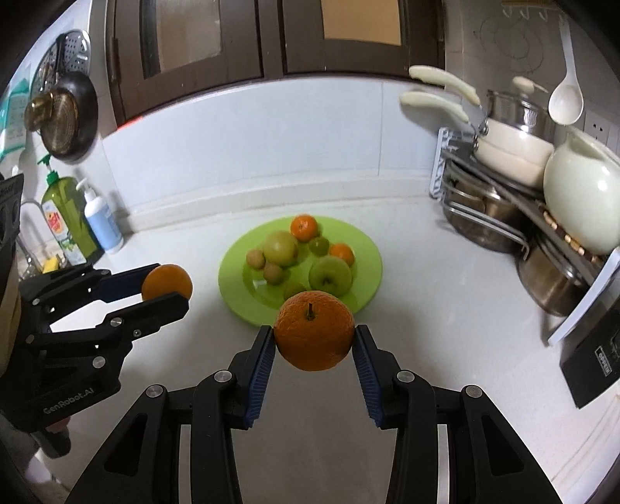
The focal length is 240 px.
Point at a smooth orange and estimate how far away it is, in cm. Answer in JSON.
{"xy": [315, 326], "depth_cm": 10.2}
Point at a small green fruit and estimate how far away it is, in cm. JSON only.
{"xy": [319, 245], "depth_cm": 33.6}
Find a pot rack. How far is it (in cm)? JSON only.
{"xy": [453, 144], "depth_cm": 37.7}
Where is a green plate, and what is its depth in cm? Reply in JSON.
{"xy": [257, 301], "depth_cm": 28.5}
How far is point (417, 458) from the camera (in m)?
0.04
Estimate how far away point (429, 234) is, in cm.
38.6
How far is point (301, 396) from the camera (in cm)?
20.8
